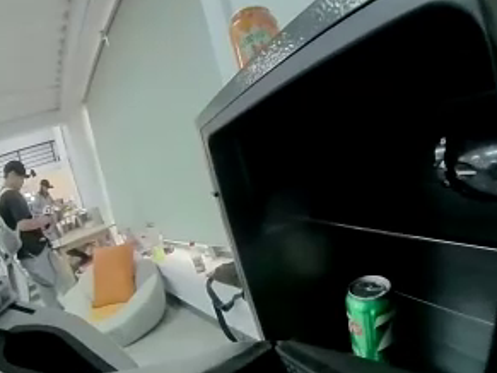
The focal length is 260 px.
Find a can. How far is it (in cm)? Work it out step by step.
Position in the image: (369, 313)
Edges: (347, 318), (390, 318)
Span in the image = 390 - 347 = 43 px
Actual span ~ 5.4 cm
Distance = focal length * actual span / span in the image = 260 * 5.4 / 43 = 32.7 cm
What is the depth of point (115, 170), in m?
2.465
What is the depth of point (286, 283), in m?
0.410
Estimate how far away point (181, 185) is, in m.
1.523
